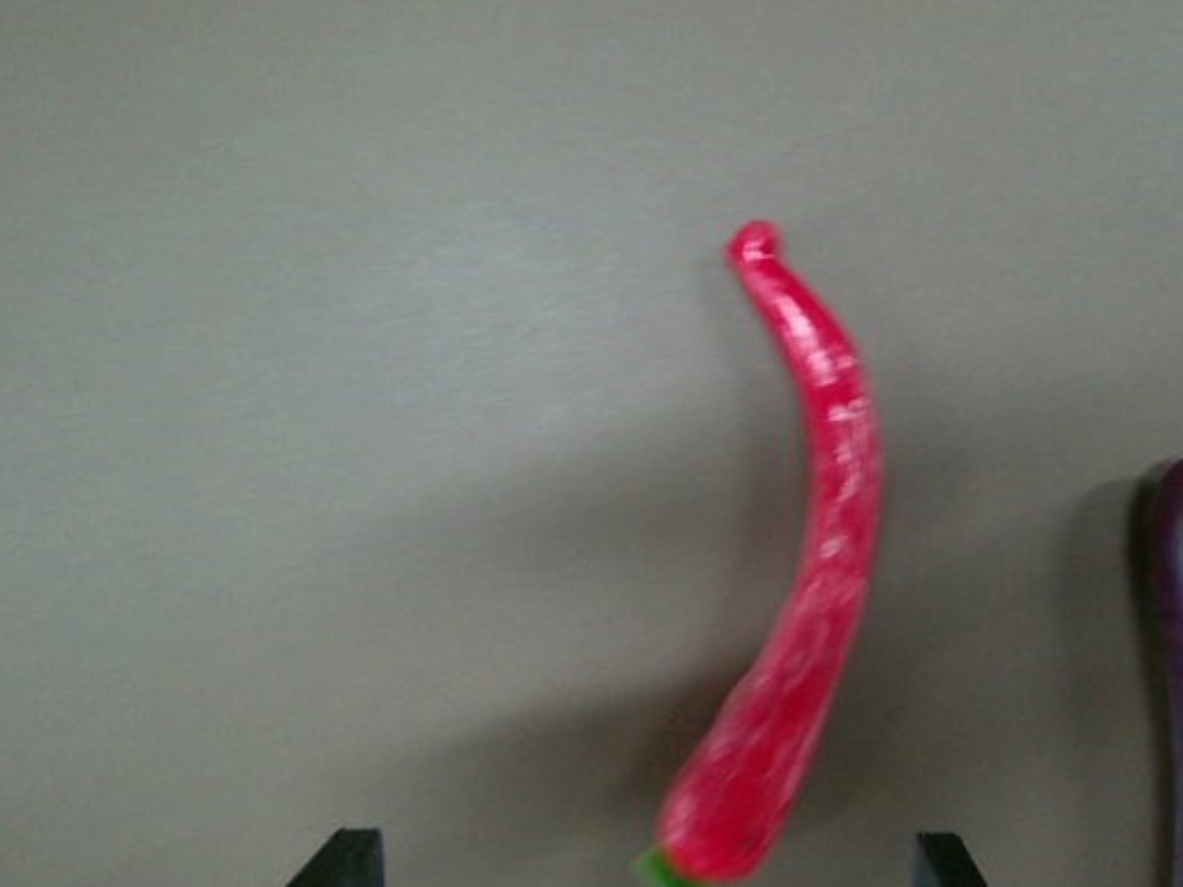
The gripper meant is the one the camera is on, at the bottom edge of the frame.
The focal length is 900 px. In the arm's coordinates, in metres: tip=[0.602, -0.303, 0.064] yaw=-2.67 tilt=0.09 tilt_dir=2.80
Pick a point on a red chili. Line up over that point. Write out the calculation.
Red chili: at (733, 793)
Going straight down, the gripper lands at: (650, 711)
Gap right in the image ~ 0.019 m
Gap up in the image ~ -0.010 m
Image right, in the arm's axes = (cos(yaw), sin(yaw)) = (cos(-2.67), sin(-2.67)) = (-0.891, -0.454)
Image up, in the arm's axes = (-sin(yaw), cos(yaw)) = (0.454, -0.891)
Move = gap right * image right + gap up * image up = 0.019 * (-0.891, -0.454) + (-0.010) * (0.454, -0.891) = (-0.021, 0.000) m
New position = tip + move = (0.602, -0.303) + (-0.021, 0.000) = (0.581, -0.303) m
Length of the move = sqrt((-0.021)**2 + 0.000**2) = 0.021 m
Lined up already (within 0.02 m)? 0.021 >= 0.02, so no
